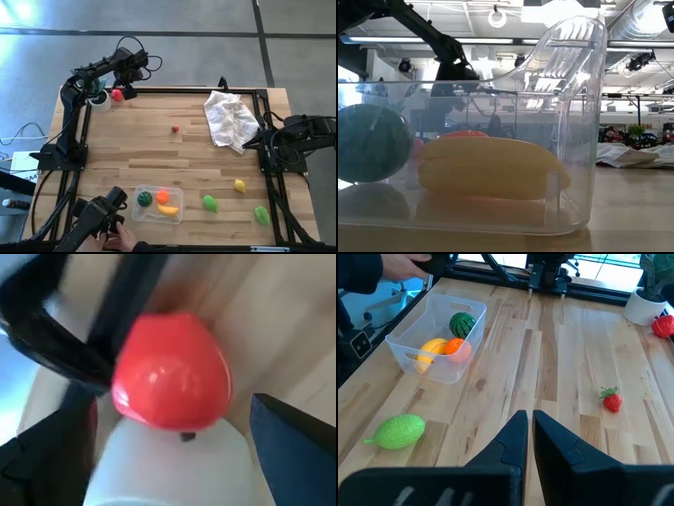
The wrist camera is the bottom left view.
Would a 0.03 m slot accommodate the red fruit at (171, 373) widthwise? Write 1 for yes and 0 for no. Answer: 0
